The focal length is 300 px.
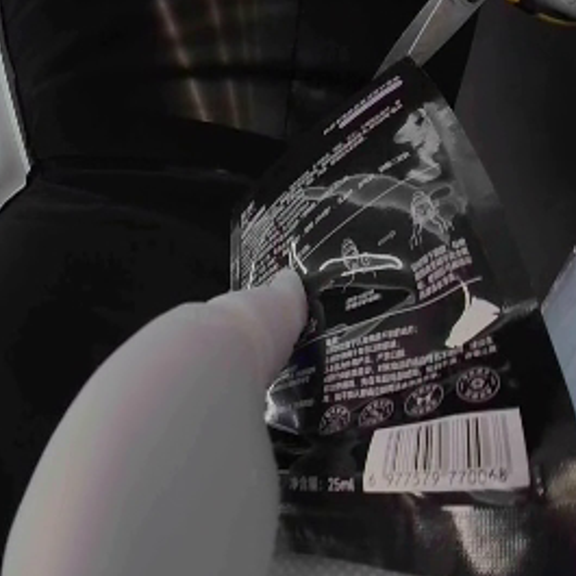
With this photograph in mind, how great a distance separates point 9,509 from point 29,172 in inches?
49.39

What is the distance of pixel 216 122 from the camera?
1009 mm

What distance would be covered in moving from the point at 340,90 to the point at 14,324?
1165 millimetres

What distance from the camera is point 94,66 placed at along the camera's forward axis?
83.9 centimetres

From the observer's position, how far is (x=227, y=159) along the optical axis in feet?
3.585

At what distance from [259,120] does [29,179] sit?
1.100m

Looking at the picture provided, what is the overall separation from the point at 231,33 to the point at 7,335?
39.87 inches

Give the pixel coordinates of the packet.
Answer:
(396, 318)

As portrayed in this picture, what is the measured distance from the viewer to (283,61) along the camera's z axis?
88.7 cm

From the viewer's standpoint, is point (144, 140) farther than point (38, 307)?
Yes

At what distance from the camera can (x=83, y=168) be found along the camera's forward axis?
1.080m

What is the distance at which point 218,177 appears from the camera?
1.117 metres

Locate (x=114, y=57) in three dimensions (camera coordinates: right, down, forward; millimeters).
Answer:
(-553, -685, 835)

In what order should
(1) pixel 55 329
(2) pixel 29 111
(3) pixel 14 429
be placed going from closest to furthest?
1. (3) pixel 14 429
2. (1) pixel 55 329
3. (2) pixel 29 111

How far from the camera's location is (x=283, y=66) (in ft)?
2.937

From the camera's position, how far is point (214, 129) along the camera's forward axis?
1.023 metres

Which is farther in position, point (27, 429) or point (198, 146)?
point (198, 146)

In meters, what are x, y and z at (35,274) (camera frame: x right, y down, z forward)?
(-0.817, -0.074, 0.749)
